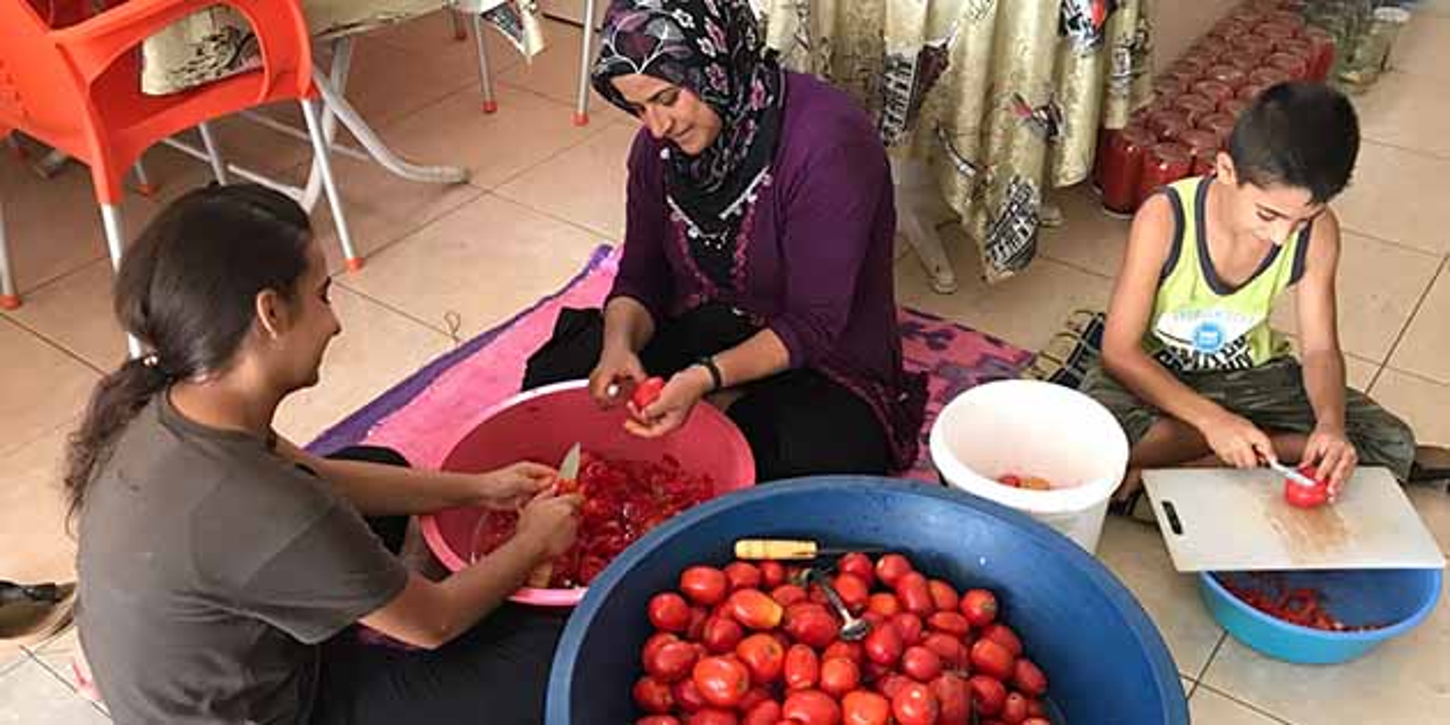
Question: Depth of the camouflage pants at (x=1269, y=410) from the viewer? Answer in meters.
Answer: 3.42

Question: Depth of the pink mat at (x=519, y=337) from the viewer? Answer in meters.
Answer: 3.95

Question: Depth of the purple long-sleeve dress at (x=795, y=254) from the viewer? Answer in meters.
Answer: 3.24

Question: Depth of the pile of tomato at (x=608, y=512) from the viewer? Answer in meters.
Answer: 3.24

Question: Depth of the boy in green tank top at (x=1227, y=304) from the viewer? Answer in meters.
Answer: 3.33

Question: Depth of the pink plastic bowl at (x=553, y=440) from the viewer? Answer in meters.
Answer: 3.39

